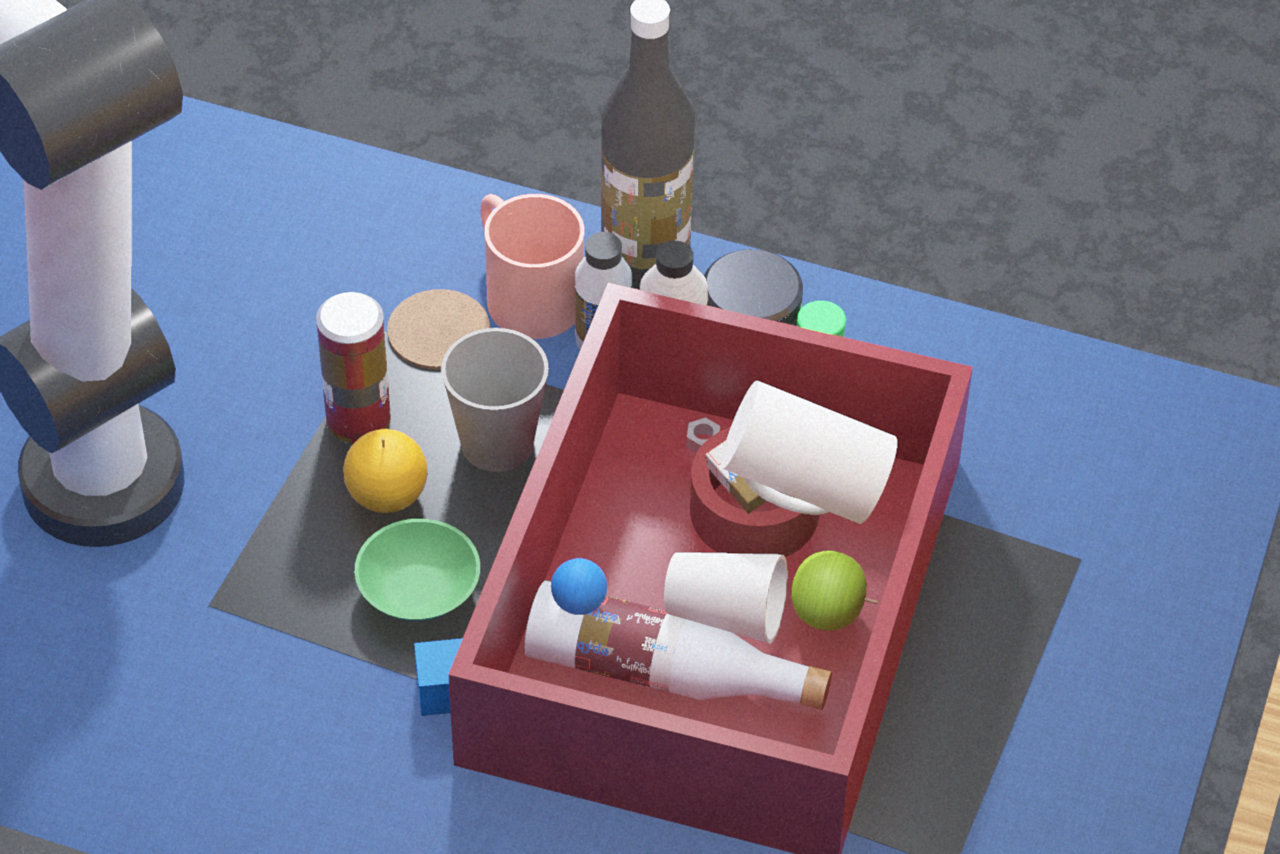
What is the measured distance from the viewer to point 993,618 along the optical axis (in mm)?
2564

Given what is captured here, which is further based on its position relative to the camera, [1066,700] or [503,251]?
[503,251]

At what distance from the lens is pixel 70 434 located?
248.6 cm

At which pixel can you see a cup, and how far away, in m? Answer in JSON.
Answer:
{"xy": [728, 592], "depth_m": 2.445}

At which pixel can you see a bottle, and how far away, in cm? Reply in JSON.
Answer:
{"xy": [665, 653], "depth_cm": 247.0}

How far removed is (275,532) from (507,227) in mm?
336

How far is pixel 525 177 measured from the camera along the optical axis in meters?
4.02

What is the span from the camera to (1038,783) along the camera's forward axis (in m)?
2.47

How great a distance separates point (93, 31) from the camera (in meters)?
2.18

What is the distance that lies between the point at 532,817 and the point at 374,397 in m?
0.39

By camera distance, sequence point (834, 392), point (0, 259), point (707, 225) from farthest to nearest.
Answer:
1. point (707, 225)
2. point (0, 259)
3. point (834, 392)

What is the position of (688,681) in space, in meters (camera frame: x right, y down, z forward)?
(0.037, 0.192, 2.472)

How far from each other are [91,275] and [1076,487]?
821 mm

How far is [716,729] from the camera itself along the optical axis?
235.1cm

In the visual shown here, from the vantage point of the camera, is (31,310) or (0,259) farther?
(0,259)

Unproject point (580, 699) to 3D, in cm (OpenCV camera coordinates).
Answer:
(-4.3, 19.7, 236.6)

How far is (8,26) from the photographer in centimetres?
221.1

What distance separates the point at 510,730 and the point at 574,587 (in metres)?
0.12

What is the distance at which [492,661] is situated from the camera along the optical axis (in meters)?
2.45
